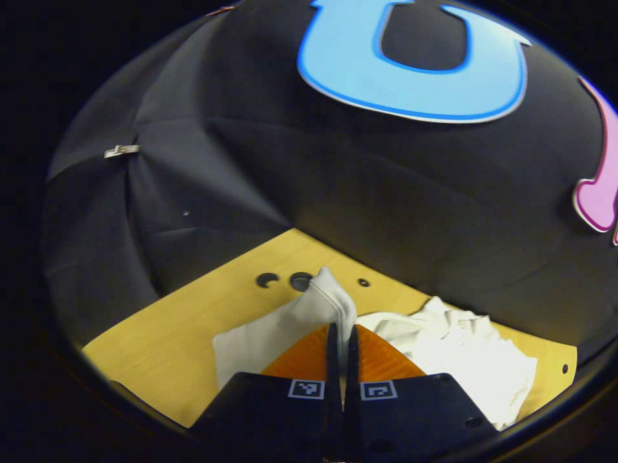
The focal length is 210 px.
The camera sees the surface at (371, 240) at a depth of 36 cm.
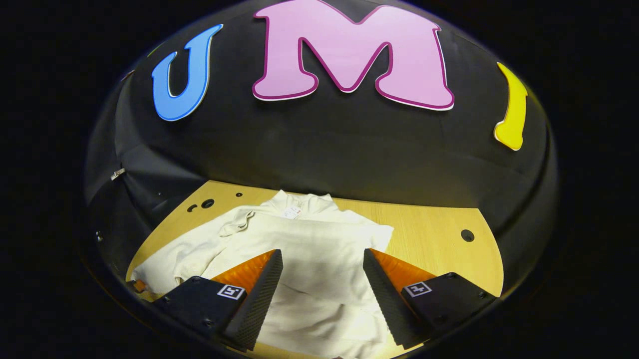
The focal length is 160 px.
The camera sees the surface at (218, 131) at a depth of 32 cm.
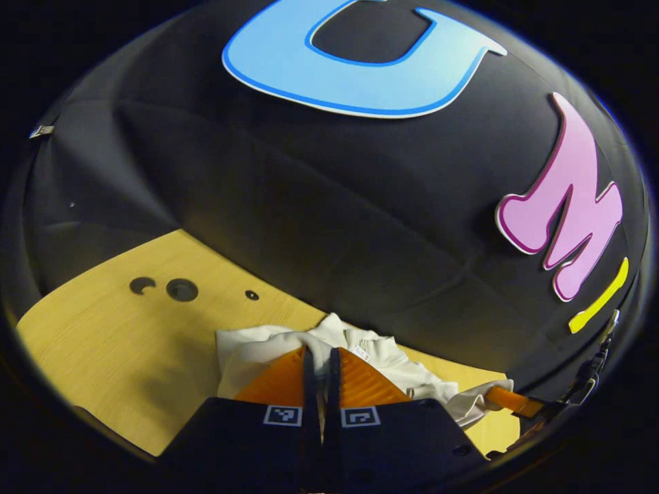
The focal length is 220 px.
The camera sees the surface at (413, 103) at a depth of 16 cm.
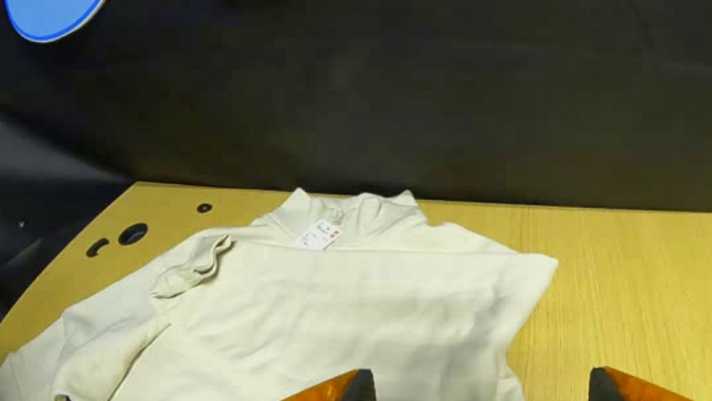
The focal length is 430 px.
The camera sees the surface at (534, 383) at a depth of 29 cm.
